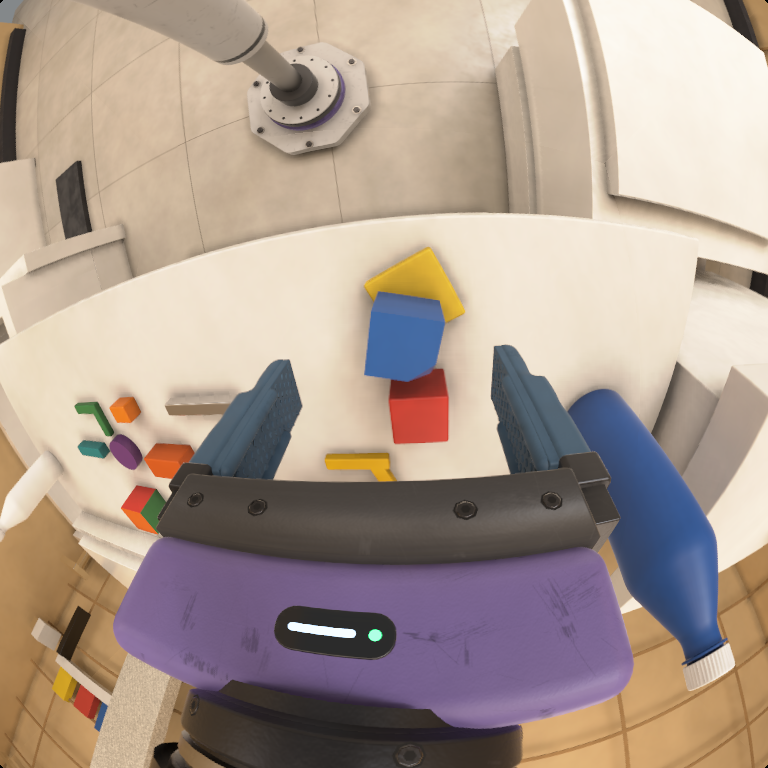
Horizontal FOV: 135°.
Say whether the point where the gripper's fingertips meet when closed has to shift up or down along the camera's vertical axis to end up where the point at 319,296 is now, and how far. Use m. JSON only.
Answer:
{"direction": "up", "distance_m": 0.058}

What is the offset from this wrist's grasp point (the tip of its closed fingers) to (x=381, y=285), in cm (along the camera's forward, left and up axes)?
(4.9, 0.5, 6.0)

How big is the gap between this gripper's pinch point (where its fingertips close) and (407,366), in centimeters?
3.5

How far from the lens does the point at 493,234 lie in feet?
0.62

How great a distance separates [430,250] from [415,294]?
30 millimetres

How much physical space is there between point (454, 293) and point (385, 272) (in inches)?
1.82

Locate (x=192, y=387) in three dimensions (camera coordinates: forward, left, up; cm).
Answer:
(27.2, 18.1, -0.3)

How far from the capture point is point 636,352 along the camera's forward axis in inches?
8.61

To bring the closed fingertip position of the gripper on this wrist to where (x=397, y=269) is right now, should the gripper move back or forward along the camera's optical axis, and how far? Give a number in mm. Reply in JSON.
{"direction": "forward", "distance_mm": 42}

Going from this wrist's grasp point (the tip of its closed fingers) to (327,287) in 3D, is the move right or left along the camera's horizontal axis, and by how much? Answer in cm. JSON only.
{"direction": "left", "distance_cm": 4.3}

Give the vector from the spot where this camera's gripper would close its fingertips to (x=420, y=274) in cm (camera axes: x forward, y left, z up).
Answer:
(4.3, -1.9, 6.6)

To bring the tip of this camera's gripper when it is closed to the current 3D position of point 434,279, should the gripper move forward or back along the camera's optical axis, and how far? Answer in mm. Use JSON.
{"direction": "forward", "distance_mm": 44}

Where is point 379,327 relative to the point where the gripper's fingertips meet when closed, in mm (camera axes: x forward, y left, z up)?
(21, 6, 28)

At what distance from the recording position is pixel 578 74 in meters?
0.30

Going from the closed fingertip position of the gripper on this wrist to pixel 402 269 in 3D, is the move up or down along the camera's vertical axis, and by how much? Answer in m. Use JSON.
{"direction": "up", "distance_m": 0.069}

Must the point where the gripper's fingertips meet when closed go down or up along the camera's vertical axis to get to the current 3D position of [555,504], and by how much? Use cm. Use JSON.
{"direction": "down", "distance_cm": 2.7}

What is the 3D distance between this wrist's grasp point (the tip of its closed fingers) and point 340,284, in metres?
0.10

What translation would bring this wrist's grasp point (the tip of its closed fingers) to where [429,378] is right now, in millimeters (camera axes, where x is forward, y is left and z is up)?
(77, -29, 1)

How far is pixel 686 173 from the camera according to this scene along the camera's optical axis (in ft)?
1.01

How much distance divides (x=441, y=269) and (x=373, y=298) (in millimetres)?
48
